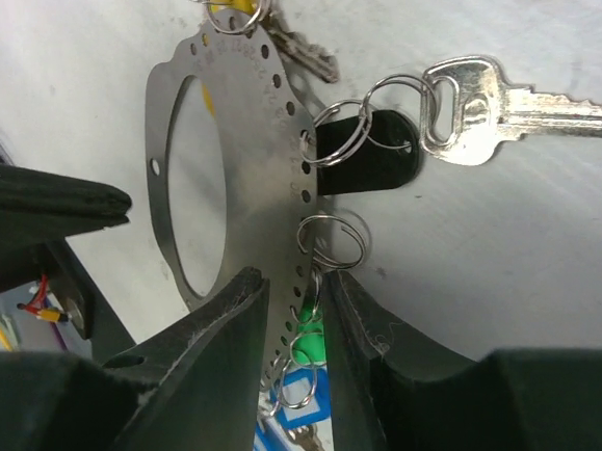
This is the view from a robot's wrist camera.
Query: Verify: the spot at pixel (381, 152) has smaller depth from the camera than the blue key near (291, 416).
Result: yes
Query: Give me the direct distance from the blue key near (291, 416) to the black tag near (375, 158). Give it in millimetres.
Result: approx. 132 mm
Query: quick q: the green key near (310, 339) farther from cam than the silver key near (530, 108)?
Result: yes
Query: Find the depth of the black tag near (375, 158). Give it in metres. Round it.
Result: approx. 0.13 m
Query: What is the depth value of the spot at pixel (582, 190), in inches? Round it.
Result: approx. 4 in
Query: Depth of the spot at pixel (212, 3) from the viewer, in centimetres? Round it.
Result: approx. 15 cm
